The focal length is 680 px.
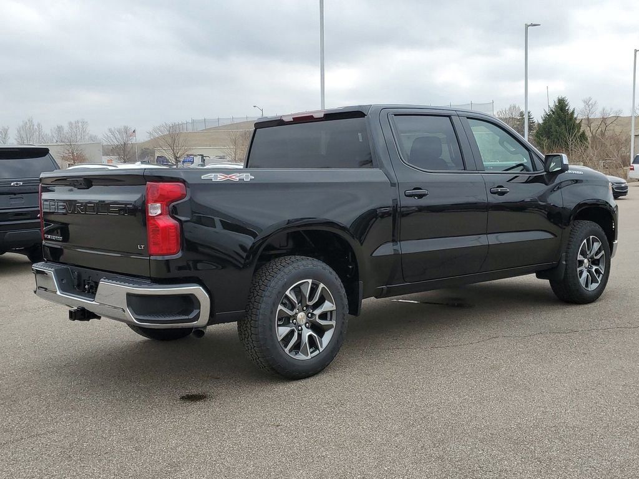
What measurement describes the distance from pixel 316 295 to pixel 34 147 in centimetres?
648

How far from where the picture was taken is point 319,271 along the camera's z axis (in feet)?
15.0

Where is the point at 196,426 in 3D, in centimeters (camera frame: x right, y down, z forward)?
(-68, 104, 380)

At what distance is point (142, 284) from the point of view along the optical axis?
157 inches

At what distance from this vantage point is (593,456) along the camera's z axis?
3312 mm

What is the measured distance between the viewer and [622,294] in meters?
7.19

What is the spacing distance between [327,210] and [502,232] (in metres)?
1.96

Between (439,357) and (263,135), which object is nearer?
(439,357)

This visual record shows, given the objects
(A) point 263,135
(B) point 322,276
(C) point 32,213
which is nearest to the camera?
(B) point 322,276

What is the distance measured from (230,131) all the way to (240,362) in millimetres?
72849

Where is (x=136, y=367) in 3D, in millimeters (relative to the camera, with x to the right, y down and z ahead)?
(-1333, 932, 4980)

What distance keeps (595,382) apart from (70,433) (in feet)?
10.5

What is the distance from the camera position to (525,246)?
19.9 feet

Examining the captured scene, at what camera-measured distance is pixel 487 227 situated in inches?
226

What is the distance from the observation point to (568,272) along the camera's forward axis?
21.3 ft

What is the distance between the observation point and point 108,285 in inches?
160

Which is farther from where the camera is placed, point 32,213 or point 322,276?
point 32,213

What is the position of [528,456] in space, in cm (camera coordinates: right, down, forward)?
(102, 106, 332)

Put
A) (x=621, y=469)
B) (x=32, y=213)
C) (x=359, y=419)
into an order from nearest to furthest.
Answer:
(x=621, y=469), (x=359, y=419), (x=32, y=213)

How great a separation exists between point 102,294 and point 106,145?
79.4 meters

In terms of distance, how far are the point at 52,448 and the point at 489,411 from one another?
2.38m

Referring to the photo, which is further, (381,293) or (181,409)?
(381,293)

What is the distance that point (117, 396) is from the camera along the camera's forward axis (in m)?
4.33
